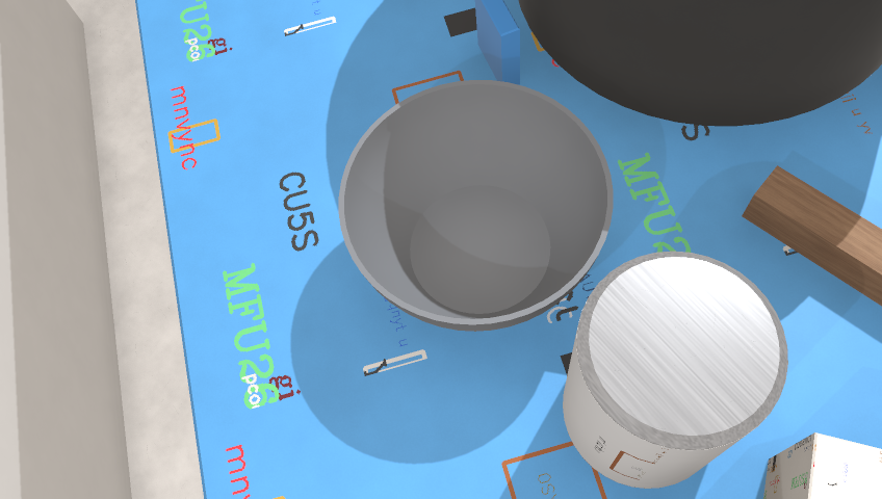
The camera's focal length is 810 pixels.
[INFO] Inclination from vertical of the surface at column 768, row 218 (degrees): 0
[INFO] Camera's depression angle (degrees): 66
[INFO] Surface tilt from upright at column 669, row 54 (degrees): 1
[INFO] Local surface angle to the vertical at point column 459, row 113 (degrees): 16
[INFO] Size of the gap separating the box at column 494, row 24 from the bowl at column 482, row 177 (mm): 40
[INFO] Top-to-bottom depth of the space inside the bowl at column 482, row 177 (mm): 60
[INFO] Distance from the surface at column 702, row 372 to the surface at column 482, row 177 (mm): 187
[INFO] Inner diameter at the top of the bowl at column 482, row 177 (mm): 120
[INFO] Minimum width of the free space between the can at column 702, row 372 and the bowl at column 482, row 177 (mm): 15
